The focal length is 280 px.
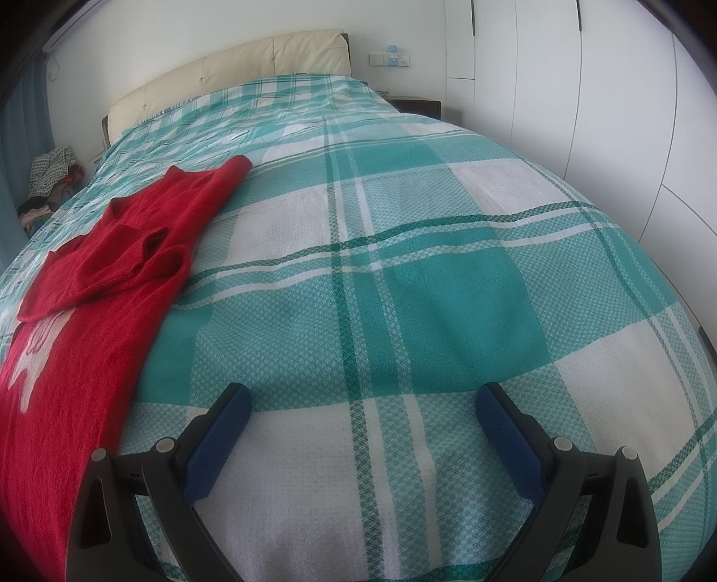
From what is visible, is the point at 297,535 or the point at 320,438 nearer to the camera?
the point at 297,535

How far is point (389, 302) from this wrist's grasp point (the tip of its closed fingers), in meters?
0.04

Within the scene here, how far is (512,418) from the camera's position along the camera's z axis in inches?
2.95

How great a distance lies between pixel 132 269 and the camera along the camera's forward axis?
0.514ft

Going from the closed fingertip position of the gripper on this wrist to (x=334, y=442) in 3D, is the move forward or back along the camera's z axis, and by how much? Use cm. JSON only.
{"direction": "back", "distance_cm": 3.7}

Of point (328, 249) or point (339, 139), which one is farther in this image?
point (339, 139)

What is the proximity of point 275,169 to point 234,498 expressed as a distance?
28.3 centimetres

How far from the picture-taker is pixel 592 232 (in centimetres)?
13.5

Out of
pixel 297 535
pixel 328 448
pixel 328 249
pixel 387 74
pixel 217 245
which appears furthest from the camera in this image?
pixel 387 74

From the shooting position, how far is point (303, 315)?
0.433ft

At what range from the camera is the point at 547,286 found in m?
0.13

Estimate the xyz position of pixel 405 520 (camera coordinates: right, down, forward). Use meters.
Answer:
(0.014, 0.072, 0.071)

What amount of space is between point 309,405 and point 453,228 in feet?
0.42

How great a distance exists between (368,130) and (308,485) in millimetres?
371

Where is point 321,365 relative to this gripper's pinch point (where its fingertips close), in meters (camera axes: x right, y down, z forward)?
(-0.018, -0.012, -0.016)

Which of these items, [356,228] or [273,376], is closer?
[273,376]

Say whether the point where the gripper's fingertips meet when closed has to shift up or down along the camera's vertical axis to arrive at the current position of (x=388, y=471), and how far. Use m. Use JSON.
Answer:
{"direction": "down", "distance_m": 0.021}

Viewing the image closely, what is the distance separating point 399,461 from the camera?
0.09 meters

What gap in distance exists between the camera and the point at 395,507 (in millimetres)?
75

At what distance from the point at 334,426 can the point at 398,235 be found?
0.370 ft

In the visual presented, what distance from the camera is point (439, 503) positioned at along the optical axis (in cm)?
7.5

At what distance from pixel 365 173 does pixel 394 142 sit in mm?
81

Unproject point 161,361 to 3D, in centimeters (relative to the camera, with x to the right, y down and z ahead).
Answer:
(-10.8, 2.9, 11.7)

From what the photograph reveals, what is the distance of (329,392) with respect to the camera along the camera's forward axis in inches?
4.15

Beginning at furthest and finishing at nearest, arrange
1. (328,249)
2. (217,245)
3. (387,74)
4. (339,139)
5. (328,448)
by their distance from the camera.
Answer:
(387,74) → (339,139) → (217,245) → (328,249) → (328,448)

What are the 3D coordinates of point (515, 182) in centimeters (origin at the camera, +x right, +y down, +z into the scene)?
(12.2, -10.0, 17.9)

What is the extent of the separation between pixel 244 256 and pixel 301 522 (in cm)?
15.5
